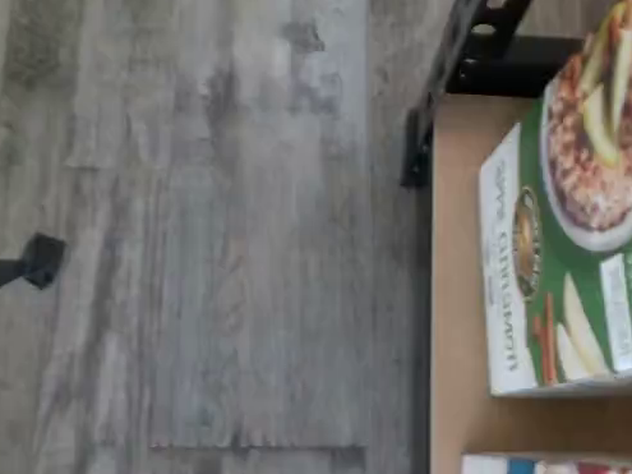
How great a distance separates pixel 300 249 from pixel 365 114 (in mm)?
106

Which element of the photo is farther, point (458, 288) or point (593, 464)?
point (458, 288)

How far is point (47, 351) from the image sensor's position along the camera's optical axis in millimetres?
483

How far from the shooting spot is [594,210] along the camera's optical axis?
0.27 m

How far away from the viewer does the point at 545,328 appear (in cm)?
31.2

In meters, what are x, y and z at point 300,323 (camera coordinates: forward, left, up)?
(0.490, 0.010, -0.056)

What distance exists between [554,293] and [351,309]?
0.21 metres

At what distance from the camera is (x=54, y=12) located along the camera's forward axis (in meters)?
0.55

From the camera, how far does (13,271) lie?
49.7cm

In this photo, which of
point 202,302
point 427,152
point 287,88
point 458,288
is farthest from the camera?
point 287,88

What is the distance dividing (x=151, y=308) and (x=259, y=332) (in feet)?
0.23

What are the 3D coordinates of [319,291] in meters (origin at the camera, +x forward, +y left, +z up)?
(0.496, -0.002, -0.036)

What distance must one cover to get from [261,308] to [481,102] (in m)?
0.19

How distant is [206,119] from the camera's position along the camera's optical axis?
52.7 cm

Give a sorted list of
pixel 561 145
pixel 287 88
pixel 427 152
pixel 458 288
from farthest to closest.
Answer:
1. pixel 287 88
2. pixel 427 152
3. pixel 458 288
4. pixel 561 145

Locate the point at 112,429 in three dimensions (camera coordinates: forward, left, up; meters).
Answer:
(0.469, 0.123, -0.117)

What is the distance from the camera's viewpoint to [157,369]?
48.0 cm

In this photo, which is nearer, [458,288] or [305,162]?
[458,288]

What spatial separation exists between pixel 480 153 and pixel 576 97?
14.9 centimetres

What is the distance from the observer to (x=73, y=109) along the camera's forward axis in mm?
529

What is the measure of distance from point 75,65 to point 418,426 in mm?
332

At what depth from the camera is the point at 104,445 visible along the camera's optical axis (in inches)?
18.38

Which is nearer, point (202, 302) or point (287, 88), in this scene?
point (202, 302)
